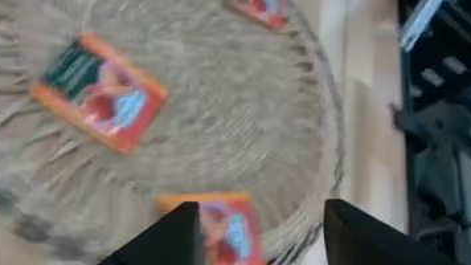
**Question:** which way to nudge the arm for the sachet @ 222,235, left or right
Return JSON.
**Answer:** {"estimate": "left"}

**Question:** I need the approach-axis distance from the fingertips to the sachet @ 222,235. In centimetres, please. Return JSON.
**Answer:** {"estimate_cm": 17.2}

